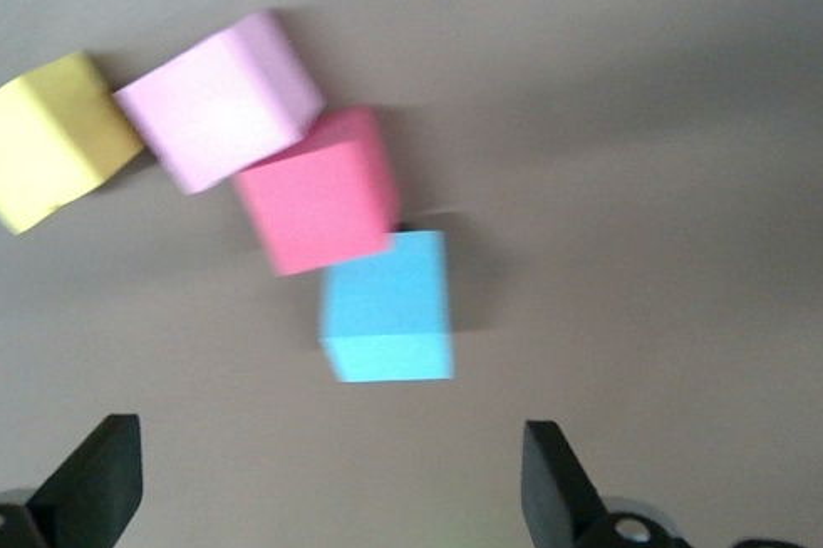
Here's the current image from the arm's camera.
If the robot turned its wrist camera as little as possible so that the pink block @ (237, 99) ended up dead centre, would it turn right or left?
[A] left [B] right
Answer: [A] left
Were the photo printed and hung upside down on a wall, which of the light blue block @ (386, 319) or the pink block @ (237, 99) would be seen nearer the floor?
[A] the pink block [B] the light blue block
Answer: [A] the pink block
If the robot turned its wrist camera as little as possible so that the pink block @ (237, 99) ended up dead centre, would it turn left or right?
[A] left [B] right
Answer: [A] left
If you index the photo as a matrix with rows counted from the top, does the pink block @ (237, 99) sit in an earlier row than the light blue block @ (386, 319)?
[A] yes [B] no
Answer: [A] yes
